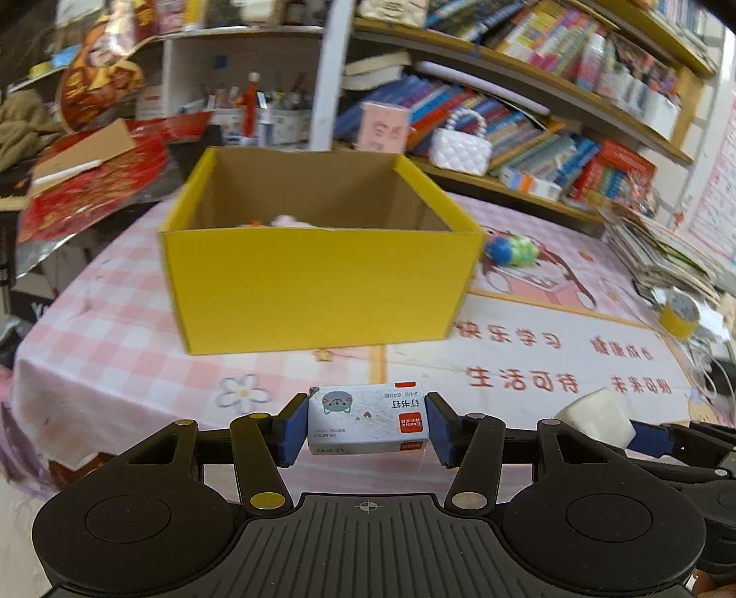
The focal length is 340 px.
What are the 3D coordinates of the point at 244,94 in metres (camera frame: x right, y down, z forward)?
(-0.354, -0.622, 0.772)

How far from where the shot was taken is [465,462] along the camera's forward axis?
0.244 ft

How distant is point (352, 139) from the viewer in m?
0.677

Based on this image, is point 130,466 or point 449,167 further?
point 449,167

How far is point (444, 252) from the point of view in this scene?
0.826 feet

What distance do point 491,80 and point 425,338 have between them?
2.216 ft

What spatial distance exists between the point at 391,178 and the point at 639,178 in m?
0.743

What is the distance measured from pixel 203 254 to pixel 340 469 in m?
0.177

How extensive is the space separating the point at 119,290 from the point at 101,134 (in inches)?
21.65

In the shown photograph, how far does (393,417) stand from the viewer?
13.8 centimetres

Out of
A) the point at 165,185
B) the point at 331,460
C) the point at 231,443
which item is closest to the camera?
the point at 231,443

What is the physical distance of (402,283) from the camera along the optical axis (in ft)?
0.861

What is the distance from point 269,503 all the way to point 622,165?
1026mm

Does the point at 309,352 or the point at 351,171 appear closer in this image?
the point at 309,352

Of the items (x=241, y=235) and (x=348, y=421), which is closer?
(x=348, y=421)

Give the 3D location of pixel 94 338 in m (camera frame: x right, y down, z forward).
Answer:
(-0.257, 0.021, 0.243)

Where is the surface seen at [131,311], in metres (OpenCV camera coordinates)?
(-0.234, -0.005, 0.278)

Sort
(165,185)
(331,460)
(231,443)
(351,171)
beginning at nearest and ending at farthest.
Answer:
(231,443) < (331,460) < (351,171) < (165,185)

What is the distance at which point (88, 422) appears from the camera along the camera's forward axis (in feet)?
0.770

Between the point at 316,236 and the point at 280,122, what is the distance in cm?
65.5

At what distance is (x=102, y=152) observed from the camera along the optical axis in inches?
19.00

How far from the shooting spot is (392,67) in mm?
560

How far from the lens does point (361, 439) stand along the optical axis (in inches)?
5.19
